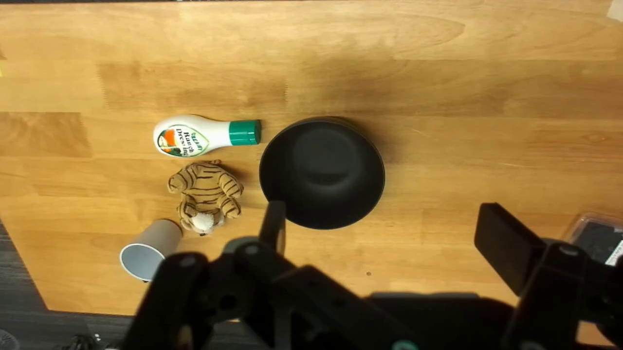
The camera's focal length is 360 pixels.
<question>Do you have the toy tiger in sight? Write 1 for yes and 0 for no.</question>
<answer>1</answer>
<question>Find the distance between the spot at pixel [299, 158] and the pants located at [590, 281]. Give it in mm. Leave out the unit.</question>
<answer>No pants in this image.</answer>
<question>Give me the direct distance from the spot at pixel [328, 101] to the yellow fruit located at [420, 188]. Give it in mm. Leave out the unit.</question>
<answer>Can't see any yellow fruit.</answer>
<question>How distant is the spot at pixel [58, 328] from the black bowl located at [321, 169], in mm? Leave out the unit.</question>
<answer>2425</answer>
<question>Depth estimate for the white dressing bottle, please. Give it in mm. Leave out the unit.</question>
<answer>496</answer>
